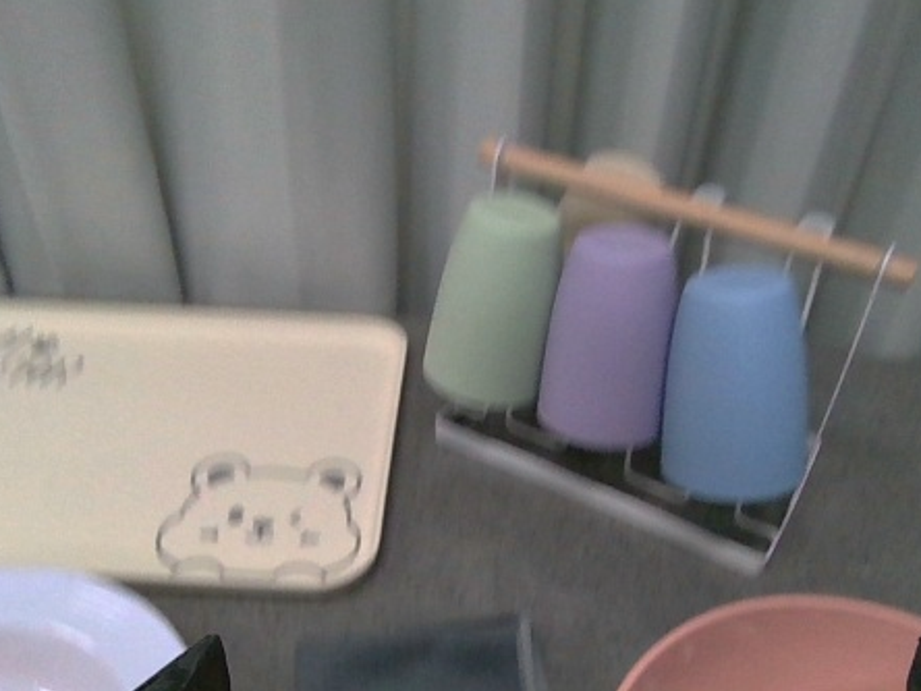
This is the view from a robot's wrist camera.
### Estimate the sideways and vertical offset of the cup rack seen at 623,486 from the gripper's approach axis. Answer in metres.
right: 0.08 m, down: 0.20 m

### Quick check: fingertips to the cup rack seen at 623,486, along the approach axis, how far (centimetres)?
37 cm

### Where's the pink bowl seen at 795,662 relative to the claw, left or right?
right

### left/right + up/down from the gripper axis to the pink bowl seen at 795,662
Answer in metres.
right: 0.12 m, down: 0.17 m

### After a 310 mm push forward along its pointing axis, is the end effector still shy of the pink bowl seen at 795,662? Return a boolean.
false

